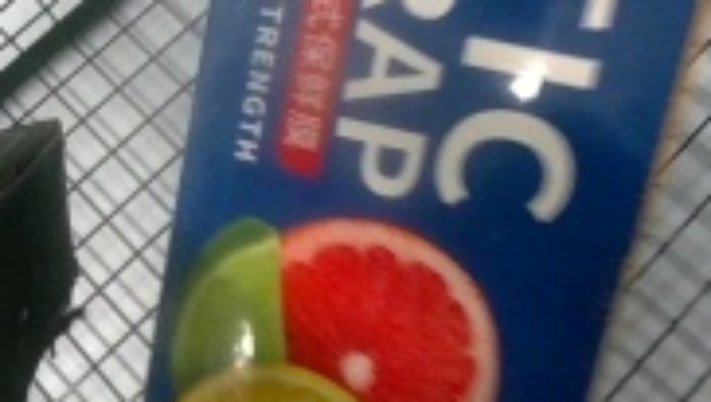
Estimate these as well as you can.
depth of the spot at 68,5 ~8.8 inches
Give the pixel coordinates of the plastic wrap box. 412,177
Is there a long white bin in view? no
